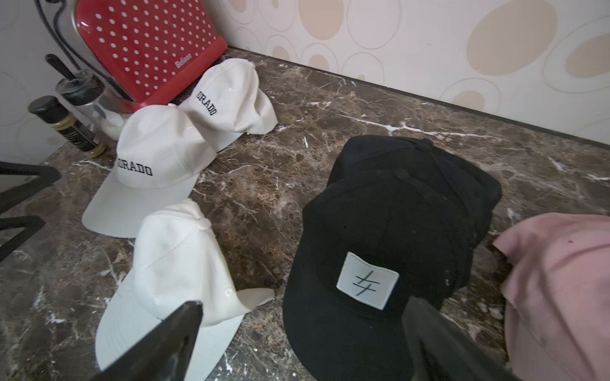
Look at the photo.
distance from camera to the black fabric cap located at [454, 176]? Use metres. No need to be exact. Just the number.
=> 0.23
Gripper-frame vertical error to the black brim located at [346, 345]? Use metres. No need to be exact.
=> down: 0.15
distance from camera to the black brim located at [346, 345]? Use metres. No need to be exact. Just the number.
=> 0.23
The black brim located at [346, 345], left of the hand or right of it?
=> right
